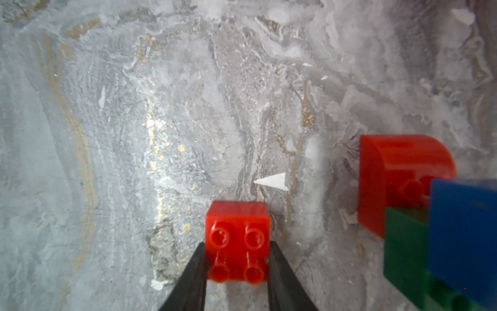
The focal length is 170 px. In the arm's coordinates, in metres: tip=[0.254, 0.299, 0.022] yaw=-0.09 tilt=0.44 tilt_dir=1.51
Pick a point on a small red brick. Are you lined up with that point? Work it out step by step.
Small red brick: pixel (237, 236)
Going straight down, the gripper lands at: (239, 252)
Offset right in the image ≈ -0.001 m
Offset up in the image ≈ 0.013 m
Image right, in the arm's axes = (cos(yaw), sin(yaw)) = (cos(-0.09), sin(-0.09)) = (0.996, -0.090)
Image up, in the arm's axes = (-sin(yaw), cos(yaw)) = (0.090, 0.996)
Move = offset right × image right + offset up × image up = -0.001 × (0.996, -0.090) + 0.013 × (0.090, 0.996) = (0.000, 0.013) m
New position = tip + move = (0.254, 0.299) + (0.000, 0.013) = (0.254, 0.312) m
Length of the move = √(0.000² + 0.013²) = 0.013 m
Lined up (within 0.02 m)? 0.013 < 0.02, so yes
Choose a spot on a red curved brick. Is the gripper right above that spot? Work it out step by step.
Red curved brick: pixel (397, 167)
Going straight down, the gripper lands at: (239, 252)
Offset right in the image ≈ 0.073 m
Offset up in the image ≈ 0.045 m
Image right, in the arm's axes = (cos(yaw), sin(yaw)) = (cos(-0.09), sin(-0.09)) = (0.996, -0.090)
Image up, in the arm's axes = (-sin(yaw), cos(yaw)) = (0.090, 0.996)
Move = offset right × image right + offset up × image up = 0.073 × (0.996, -0.090) + 0.045 × (0.090, 0.996) = (0.077, 0.038) m
New position = tip + move = (0.254, 0.299) + (0.077, 0.038) = (0.331, 0.337) m
Length of the move = √(0.077² + 0.038²) = 0.086 m
Lined up (within 0.02 m)? 0.086 ≥ 0.02, so no
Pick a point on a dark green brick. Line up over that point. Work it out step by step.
Dark green brick: pixel (403, 242)
Going straight down, the gripper lands at: (239, 252)
Offset right in the image ≈ 0.070 m
Offset up in the image ≈ 0.015 m
Image right, in the arm's axes = (cos(yaw), sin(yaw)) = (cos(-0.09), sin(-0.09)) = (0.996, -0.090)
Image up, in the arm's axes = (-sin(yaw), cos(yaw)) = (0.090, 0.996)
Move = offset right × image right + offset up × image up = 0.070 × (0.996, -0.090) + 0.015 × (0.090, 0.996) = (0.071, 0.009) m
New position = tip + move = (0.254, 0.299) + (0.071, 0.009) = (0.325, 0.308) m
Length of the move = √(0.071² + 0.009²) = 0.072 m
Lined up before moving (within 0.02 m)? 0.072 ≥ 0.02, so no
